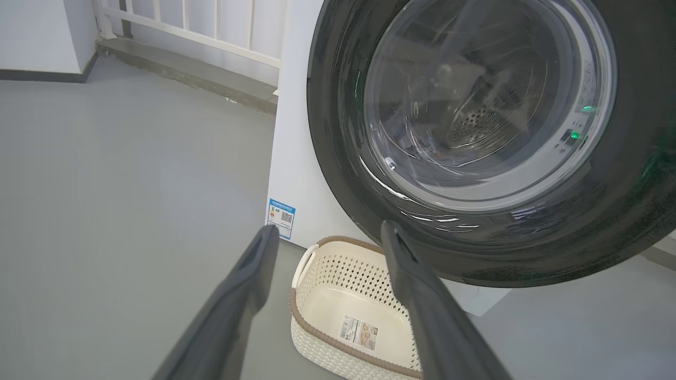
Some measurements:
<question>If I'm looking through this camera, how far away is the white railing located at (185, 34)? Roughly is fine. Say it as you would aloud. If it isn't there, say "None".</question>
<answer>one thousand one hundred seventy-two millimetres</answer>
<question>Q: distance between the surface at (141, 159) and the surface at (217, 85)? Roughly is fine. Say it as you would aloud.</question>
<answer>five hundred seventy-two millimetres</answer>
